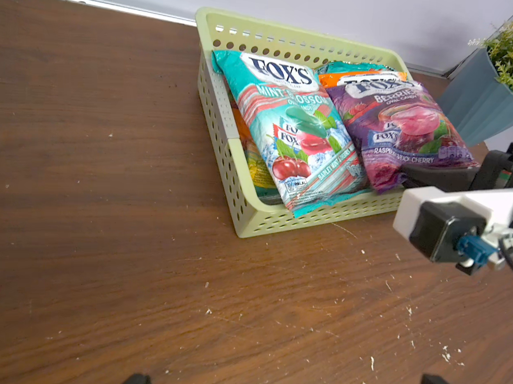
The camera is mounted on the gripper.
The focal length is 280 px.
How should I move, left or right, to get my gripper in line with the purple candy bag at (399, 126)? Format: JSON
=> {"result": "right"}
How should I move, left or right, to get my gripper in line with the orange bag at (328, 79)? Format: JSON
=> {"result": "right"}
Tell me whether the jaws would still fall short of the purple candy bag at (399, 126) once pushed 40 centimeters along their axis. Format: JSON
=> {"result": false}
